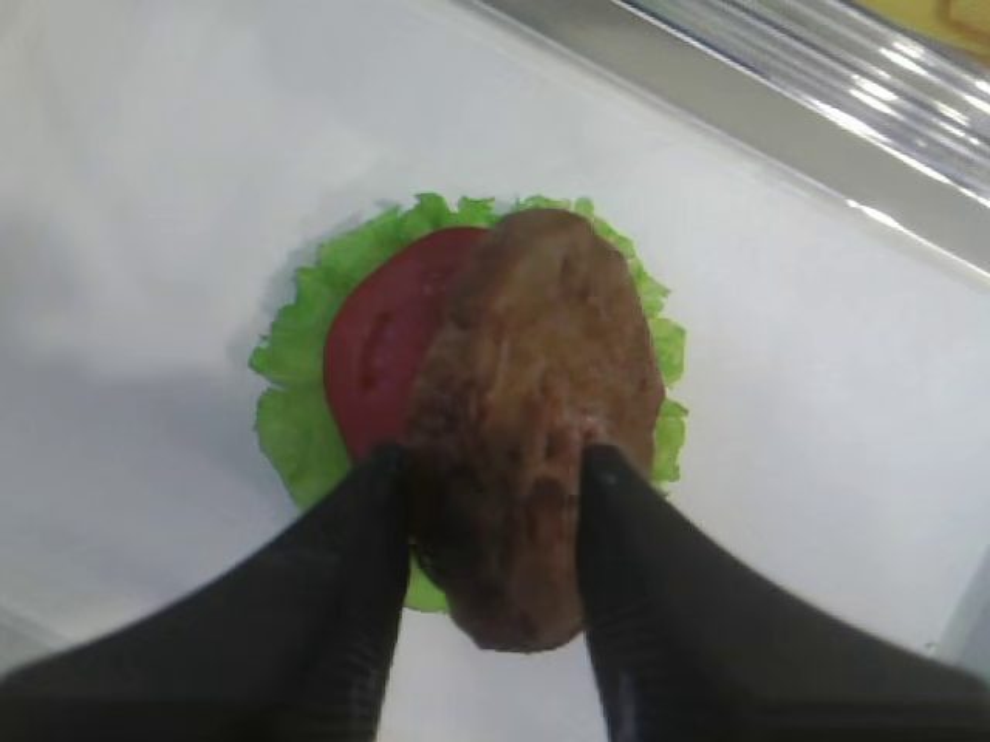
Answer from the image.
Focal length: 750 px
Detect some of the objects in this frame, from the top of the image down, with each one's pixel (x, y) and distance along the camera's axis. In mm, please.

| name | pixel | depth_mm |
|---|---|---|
| red tomato slice | [376, 345] | 203 |
| green lettuce leaf | [297, 432] | 209 |

